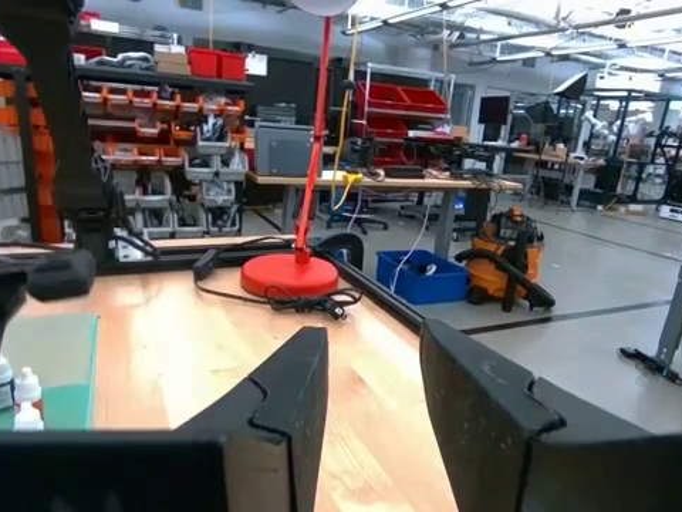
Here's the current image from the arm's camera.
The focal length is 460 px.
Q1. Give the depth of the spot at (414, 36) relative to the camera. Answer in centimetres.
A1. 523.1 centimetres

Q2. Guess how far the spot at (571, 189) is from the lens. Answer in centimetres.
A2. 559.2 centimetres

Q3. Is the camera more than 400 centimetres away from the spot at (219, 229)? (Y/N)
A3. N

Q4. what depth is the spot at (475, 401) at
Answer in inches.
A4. 2.9 inches

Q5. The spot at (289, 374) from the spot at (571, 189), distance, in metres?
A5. 6.236 metres

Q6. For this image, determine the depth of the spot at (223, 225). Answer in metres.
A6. 2.320 metres

